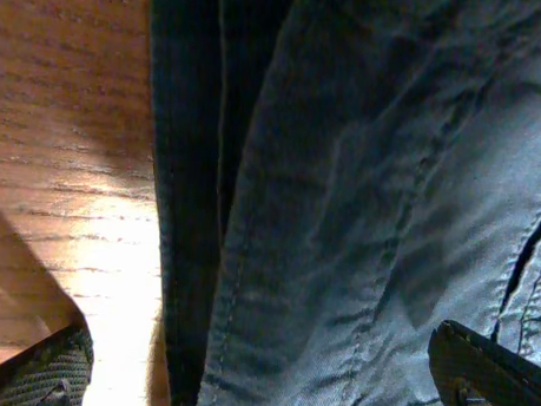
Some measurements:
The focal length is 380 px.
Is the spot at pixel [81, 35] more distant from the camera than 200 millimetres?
No.
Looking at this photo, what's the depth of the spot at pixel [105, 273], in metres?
0.088 metres.
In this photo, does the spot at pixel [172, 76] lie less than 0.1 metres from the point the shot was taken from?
Yes.
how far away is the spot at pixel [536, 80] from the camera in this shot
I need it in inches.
4.5 inches.
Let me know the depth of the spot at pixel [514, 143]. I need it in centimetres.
12.0 centimetres.
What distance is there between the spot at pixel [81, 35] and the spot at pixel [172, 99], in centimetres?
1.9 centimetres.
